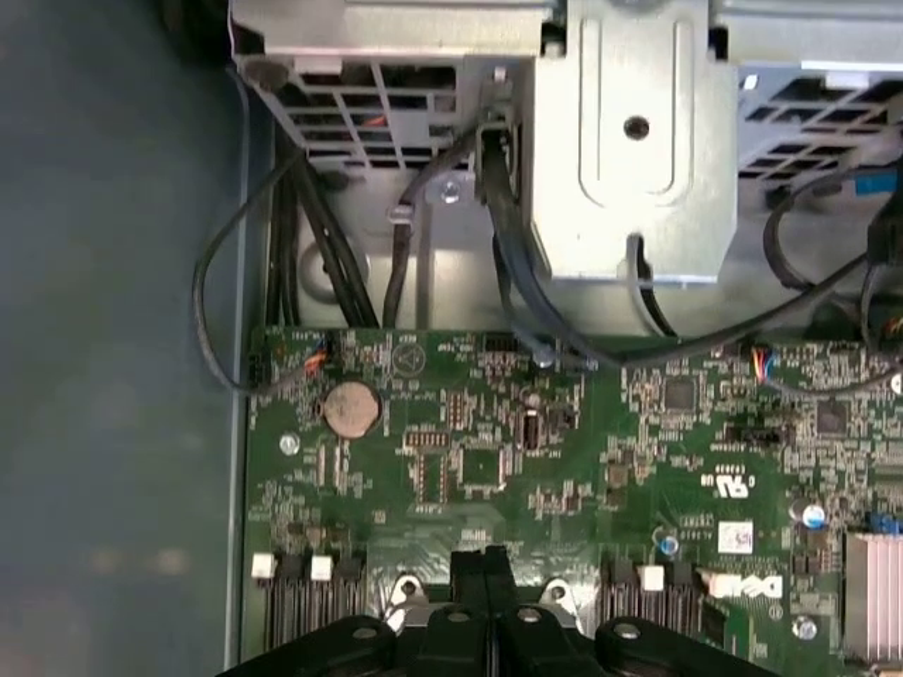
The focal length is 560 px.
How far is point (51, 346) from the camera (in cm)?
10.5
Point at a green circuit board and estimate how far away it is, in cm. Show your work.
Location: (574, 468)
Endpoints: (245, 491), (894, 512)
Apparent span = sqrt((894 - 245)^2 + (512 - 491)^2) = 649 px
Real span: about 24.4 cm
Depth = focal length * real span / apparent span = 560 * 24.4 / 649 = 21.1 cm
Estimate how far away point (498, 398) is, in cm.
21.1
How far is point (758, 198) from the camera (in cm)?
22.7
